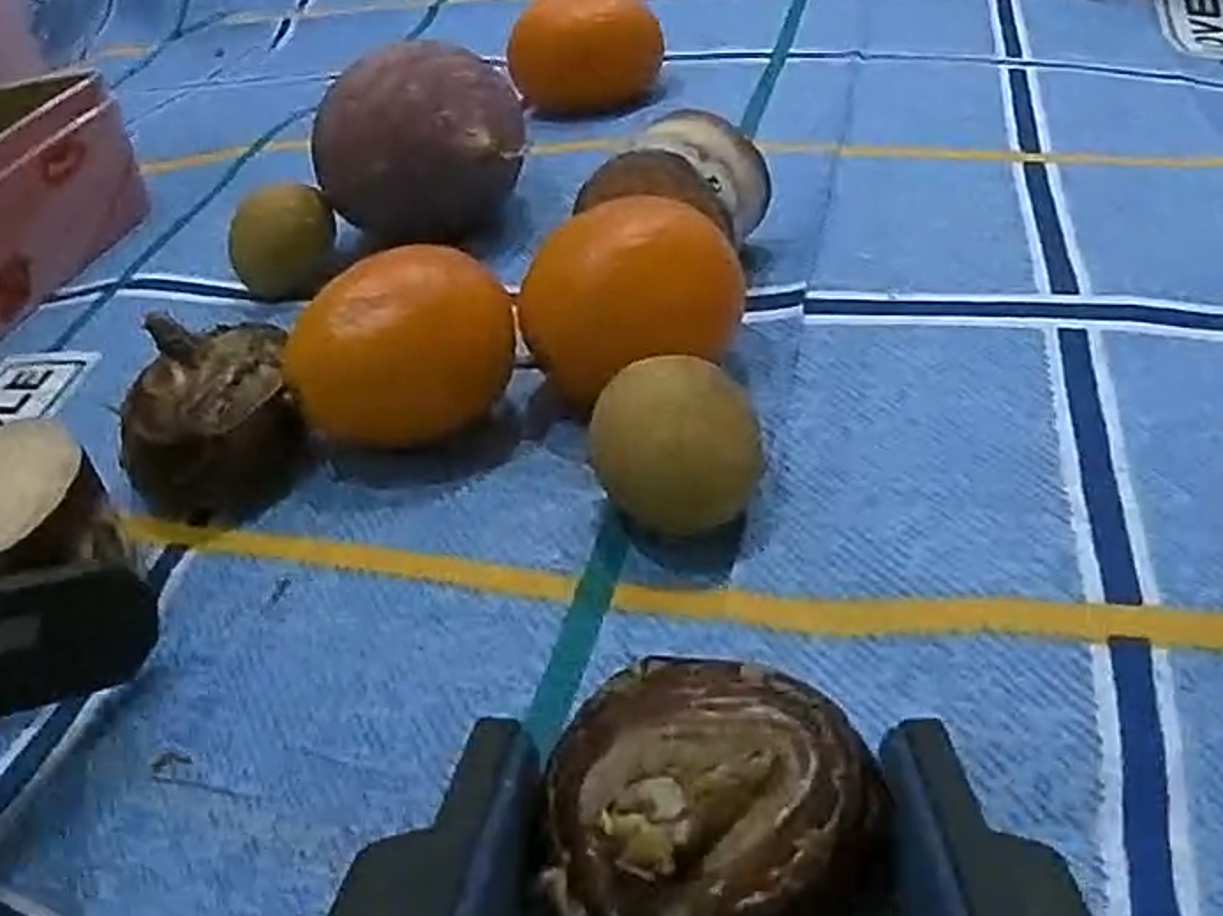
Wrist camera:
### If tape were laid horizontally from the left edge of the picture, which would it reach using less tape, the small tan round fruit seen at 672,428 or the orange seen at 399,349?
the orange

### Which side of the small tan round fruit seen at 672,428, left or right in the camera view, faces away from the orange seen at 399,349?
right

